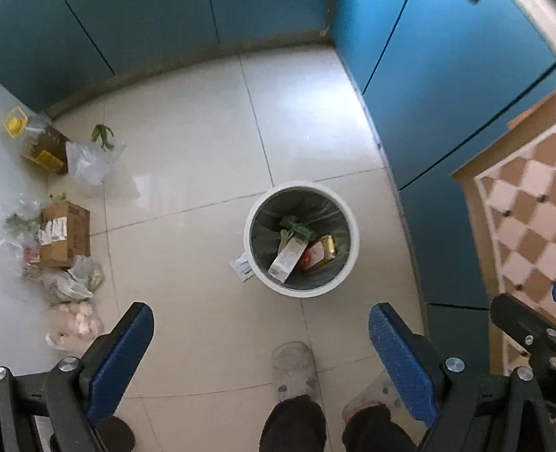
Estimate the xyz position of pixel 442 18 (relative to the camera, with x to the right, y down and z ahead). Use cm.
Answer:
(31.1, -37.5, 34.3)

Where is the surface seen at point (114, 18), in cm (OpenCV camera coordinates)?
(-45.4, -60.1, 53.8)

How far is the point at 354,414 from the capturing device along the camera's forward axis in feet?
2.16

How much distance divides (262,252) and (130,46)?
0.78 m

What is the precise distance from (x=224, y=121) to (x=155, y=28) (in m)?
0.40

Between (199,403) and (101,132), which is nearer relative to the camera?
(199,403)

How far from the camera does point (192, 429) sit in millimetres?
696

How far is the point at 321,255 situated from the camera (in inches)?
26.70

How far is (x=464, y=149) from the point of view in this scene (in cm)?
43.2

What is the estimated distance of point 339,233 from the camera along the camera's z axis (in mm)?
628

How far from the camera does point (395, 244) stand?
2.676 ft

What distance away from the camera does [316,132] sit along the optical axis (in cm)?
87.2

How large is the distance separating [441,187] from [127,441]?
3.832 ft

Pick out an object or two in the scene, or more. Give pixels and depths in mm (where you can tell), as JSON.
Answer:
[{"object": "receipt scrap", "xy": [242, 268]}, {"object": "bin", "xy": [343, 218], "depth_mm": 593}]

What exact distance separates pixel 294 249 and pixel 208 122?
1.718 feet

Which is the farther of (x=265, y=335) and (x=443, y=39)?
(x=265, y=335)

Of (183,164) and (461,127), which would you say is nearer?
(461,127)

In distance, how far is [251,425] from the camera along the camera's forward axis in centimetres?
70.7
